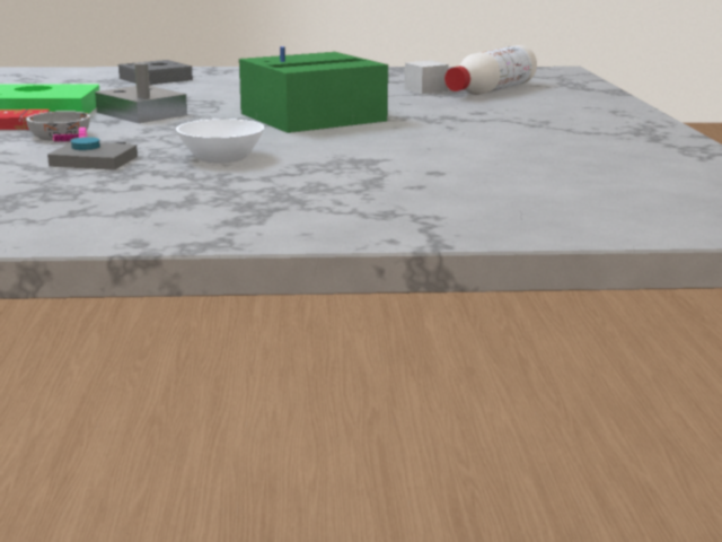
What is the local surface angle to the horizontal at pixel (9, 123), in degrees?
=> 90
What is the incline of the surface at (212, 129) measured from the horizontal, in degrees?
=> 61
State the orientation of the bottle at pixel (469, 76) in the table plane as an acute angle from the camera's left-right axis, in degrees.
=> 52
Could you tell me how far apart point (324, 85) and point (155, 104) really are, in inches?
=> 8
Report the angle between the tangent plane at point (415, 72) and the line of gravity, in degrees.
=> 0
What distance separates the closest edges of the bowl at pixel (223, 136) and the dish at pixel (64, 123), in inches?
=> 5
